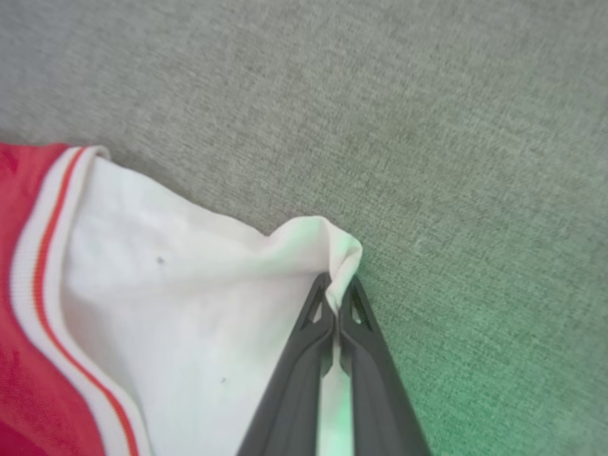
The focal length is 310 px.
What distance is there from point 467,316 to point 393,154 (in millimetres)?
50

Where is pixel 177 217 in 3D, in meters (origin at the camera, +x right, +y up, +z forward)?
(-0.036, 0.003, 0.094)

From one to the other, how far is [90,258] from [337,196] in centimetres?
7.4

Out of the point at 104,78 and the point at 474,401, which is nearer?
the point at 474,401

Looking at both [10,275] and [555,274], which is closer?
[555,274]

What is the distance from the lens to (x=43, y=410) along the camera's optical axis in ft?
0.321

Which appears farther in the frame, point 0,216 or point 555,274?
point 0,216

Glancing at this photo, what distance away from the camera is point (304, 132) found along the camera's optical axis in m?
0.094

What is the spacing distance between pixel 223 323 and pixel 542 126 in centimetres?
10.5

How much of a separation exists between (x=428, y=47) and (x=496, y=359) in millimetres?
90

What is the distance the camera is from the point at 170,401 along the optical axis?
9.3 centimetres

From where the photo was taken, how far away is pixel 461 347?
0.268ft

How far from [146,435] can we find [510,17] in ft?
0.531

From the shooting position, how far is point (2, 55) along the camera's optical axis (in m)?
0.118

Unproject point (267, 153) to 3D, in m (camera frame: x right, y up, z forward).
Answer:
(-0.010, 0.022, 0.096)

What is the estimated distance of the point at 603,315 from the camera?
7.3 centimetres

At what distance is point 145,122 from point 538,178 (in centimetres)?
11.7

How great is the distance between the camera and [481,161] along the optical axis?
8.3cm

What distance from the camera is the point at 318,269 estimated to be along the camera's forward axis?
9.1cm

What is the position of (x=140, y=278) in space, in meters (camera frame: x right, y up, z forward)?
(-0.046, -0.015, 0.093)

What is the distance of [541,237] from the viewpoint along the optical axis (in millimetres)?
78
